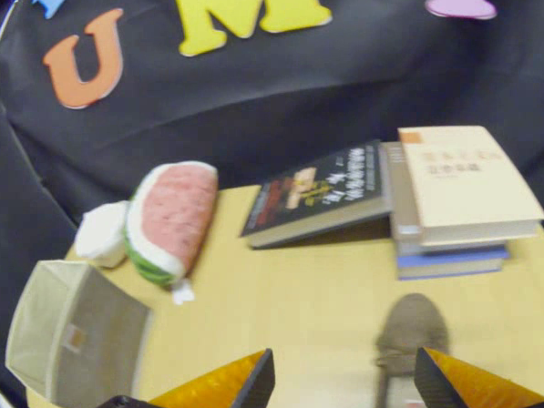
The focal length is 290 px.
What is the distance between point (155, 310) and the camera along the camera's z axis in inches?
18.45

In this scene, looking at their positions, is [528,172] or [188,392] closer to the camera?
[188,392]

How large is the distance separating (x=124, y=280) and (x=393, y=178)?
58.7 centimetres

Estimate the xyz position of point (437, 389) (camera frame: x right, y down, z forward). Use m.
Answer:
(0.063, 0.090, 0.084)

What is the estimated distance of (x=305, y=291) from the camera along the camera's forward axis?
1.340 ft

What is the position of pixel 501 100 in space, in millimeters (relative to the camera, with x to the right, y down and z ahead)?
(544, -324, 524)

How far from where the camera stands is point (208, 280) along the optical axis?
49.0 cm

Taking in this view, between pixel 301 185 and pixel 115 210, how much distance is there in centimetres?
44.5

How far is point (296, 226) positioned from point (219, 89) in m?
0.453

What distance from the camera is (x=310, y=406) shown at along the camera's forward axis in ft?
0.854

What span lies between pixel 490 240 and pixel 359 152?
0.280 meters

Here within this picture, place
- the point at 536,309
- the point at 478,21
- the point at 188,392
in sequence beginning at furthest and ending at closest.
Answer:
1. the point at 478,21
2. the point at 536,309
3. the point at 188,392

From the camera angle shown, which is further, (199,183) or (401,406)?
(199,183)

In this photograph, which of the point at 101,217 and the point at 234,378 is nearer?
the point at 234,378

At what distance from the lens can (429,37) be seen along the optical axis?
483 mm

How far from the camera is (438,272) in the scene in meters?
0.347

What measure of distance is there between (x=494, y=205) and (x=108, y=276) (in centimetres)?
75.9

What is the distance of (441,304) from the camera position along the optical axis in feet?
1.042

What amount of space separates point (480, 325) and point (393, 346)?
13.8 cm

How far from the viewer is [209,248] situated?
55.7 cm

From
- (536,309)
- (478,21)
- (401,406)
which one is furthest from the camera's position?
(478,21)

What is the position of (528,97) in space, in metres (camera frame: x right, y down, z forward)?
(0.625, -0.348, 0.489)

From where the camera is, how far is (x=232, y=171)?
80.8cm
